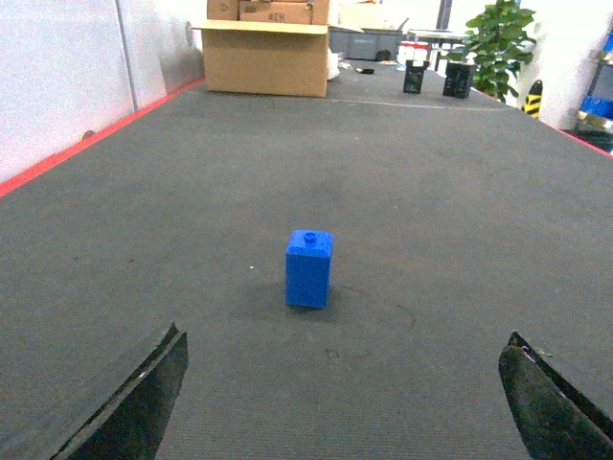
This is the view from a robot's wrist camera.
**Question:** Pick the nearer of the point at column 132, row 296 and the point at column 214, row 109.
**Answer:** The point at column 132, row 296 is nearer the lens.

**Question:** Pick the nearer of the point at column 144, row 236 and the point at column 392, row 300.
**Answer:** The point at column 392, row 300 is nearer the lens.

**Question:** Pick the nearer of the point at column 203, row 375 and the point at column 488, row 294.
**Answer:** The point at column 203, row 375 is nearer the lens.

